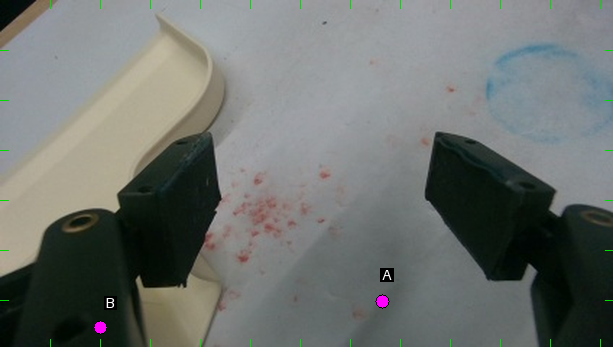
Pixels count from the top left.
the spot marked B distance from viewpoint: 48 mm
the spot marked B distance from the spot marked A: 92 mm
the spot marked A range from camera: 114 mm
